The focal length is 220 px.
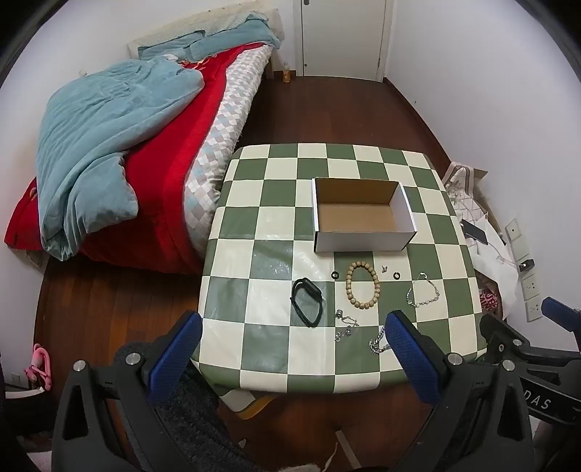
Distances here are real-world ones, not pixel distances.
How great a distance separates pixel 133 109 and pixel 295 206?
673 mm

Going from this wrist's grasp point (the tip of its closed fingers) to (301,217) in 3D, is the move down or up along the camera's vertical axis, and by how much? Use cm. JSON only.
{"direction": "up", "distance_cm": 9.1}

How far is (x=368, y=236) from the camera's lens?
1.156 feet

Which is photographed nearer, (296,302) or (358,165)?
(296,302)

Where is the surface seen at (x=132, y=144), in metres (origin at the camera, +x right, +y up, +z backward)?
(-0.473, 0.300, -0.481)

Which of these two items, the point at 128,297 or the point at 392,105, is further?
the point at 392,105

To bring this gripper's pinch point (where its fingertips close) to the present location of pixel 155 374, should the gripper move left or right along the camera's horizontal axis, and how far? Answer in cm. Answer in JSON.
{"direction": "left", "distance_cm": 4.8}

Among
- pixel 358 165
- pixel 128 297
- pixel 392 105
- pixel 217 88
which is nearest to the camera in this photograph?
pixel 358 165

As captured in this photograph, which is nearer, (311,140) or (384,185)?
(384,185)

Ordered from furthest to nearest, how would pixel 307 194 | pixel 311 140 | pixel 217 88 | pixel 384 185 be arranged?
pixel 311 140, pixel 217 88, pixel 307 194, pixel 384 185

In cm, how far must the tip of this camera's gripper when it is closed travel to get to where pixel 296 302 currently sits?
23.8

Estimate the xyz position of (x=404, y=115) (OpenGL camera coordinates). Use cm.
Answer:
(91.6, 107.3, -142.9)

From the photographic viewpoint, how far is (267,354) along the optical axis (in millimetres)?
322

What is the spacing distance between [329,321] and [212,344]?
0.648ft

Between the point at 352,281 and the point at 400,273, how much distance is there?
0.319 ft

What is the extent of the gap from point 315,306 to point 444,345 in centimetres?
25.5

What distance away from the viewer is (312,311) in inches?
13.89

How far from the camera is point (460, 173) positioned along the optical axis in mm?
697

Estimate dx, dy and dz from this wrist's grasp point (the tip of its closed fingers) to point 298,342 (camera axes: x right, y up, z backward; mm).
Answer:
(10, -118, -199)

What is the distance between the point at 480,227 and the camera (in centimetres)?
69.4

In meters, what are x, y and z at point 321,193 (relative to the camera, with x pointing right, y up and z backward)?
(0.057, 0.104, -0.431)

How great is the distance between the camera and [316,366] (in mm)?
310

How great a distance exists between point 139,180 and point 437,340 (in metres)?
0.732

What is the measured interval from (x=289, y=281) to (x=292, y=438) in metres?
0.625

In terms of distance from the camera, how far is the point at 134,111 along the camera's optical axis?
0.494 metres

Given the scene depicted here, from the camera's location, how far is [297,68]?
1721 millimetres

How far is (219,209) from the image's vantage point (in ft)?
1.498
